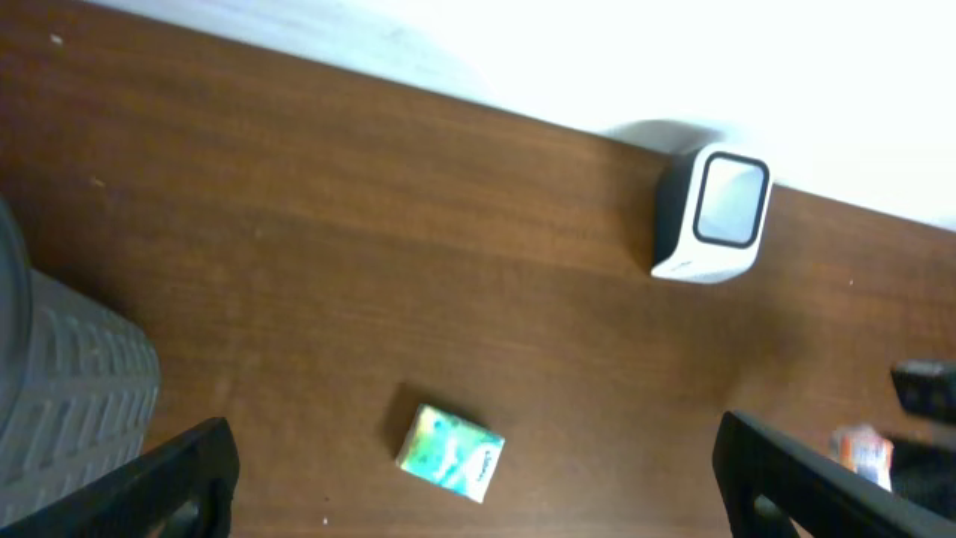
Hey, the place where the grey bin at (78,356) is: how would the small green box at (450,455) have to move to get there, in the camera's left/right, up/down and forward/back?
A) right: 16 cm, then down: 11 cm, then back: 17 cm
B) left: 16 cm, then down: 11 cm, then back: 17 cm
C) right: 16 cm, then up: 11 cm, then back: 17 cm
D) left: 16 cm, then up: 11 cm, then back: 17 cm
D
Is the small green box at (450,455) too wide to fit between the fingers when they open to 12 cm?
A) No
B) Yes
A
